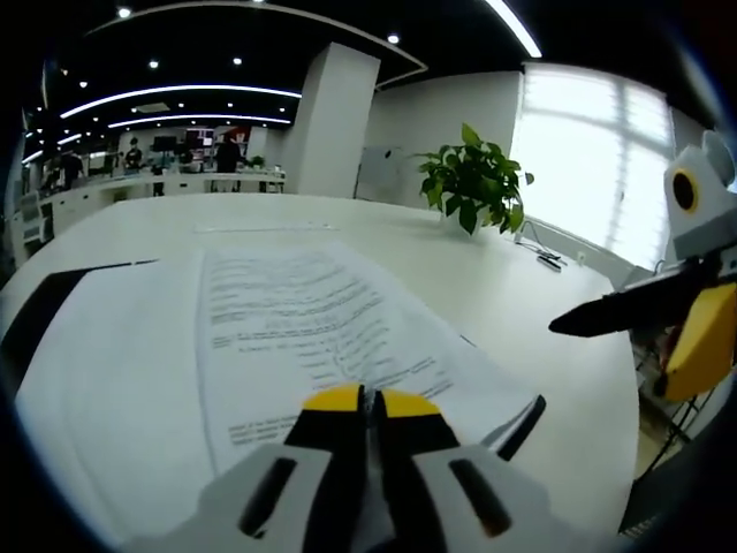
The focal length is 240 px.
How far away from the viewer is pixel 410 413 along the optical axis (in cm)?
8.0

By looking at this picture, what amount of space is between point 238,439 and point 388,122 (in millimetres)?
3870

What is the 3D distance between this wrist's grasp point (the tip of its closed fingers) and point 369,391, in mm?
7

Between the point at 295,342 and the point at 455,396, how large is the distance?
10.1 centimetres

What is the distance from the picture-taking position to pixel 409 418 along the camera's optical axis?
0.076 m

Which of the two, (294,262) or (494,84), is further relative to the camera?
(494,84)

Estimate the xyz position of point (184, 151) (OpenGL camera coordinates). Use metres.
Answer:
(-3.473, 2.321, -3.055)

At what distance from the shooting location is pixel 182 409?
0.075 m

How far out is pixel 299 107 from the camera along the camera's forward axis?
2447mm

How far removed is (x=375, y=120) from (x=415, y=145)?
1080 mm

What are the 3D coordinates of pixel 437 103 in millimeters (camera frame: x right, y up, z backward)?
(843, 2228, -2460)

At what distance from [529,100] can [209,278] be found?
2858 mm

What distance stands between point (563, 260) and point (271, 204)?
135.7cm

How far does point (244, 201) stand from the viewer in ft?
2.147

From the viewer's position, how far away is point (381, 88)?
3214mm

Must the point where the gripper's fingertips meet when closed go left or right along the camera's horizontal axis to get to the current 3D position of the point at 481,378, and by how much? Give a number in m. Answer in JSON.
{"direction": "right", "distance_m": 0.069}

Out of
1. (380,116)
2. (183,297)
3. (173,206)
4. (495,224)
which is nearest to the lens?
(183,297)

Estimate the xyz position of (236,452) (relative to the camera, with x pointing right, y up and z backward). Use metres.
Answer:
(-0.055, -0.072, -0.068)

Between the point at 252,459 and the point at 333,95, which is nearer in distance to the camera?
the point at 252,459

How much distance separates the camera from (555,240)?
5.416 ft

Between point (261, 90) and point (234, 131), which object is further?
point (234, 131)

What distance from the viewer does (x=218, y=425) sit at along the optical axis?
0.249ft

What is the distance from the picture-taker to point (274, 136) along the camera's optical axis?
5.747 metres

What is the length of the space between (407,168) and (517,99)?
65.91 inches

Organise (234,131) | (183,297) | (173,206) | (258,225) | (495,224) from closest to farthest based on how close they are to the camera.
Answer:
(183,297)
(258,225)
(173,206)
(495,224)
(234,131)

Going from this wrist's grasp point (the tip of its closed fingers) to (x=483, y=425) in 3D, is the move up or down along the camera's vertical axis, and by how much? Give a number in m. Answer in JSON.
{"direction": "down", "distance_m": 0.020}

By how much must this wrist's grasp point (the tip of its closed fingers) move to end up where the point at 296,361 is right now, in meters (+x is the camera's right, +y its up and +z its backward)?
(-0.046, 0.010, -0.012)
